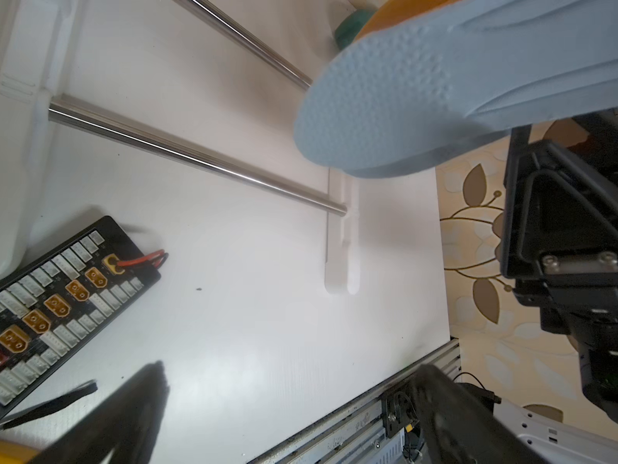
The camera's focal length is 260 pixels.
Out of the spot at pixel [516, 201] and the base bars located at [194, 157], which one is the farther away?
The base bars located at [194, 157].
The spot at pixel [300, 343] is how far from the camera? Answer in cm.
About 36.0 cm.
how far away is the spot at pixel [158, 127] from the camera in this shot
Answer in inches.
About 9.9 in.
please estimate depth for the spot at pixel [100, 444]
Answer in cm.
About 6.1 cm.
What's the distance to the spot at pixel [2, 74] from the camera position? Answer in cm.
About 15.2 cm.
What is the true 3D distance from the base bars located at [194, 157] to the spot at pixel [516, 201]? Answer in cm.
About 27.9 cm.
